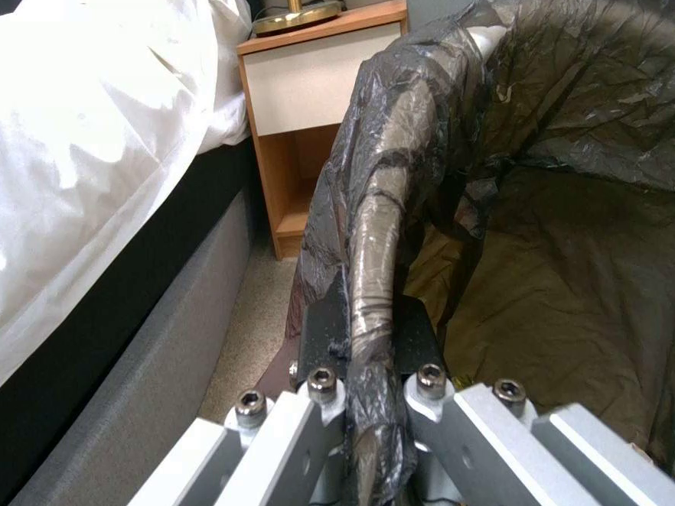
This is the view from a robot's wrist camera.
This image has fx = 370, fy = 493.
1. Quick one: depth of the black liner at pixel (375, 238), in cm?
11.8cm
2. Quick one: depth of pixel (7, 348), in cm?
35.9cm
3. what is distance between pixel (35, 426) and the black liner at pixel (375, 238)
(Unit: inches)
19.6in
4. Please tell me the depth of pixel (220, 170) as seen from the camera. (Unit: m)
0.841m
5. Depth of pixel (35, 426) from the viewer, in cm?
41.9cm
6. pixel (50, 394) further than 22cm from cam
Yes
